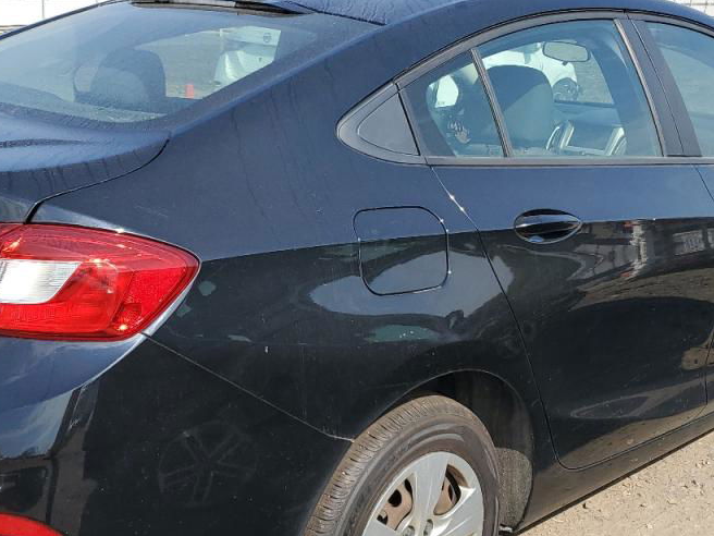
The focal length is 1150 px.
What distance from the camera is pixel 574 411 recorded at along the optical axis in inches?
120

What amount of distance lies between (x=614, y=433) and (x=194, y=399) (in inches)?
60.1

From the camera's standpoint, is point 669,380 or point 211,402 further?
point 669,380

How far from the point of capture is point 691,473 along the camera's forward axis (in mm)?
4160

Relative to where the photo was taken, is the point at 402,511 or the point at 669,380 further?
the point at 669,380

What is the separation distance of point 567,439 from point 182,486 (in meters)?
1.27

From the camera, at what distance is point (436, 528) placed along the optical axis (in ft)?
8.95

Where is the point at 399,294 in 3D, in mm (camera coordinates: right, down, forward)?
(91, 57, 2466)

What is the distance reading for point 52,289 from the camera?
2.05 meters

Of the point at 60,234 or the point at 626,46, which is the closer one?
the point at 60,234

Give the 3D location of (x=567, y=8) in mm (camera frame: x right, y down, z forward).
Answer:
(587, -725, 3272)

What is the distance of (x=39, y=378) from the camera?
6.64 feet

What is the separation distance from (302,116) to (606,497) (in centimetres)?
207

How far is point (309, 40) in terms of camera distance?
273 centimetres

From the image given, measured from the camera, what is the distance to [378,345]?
94.8 inches

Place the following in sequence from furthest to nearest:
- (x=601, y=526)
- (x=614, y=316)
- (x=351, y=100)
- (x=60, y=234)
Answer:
1. (x=601, y=526)
2. (x=614, y=316)
3. (x=351, y=100)
4. (x=60, y=234)

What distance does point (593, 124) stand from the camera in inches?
128

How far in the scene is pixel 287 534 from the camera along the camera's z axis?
2340 millimetres

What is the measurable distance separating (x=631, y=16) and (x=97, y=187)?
6.58 feet

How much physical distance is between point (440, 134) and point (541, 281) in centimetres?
44

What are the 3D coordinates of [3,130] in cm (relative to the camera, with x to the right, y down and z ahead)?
(-76, -30, 245)

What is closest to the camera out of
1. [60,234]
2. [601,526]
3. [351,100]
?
[60,234]

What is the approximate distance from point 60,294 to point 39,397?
19cm
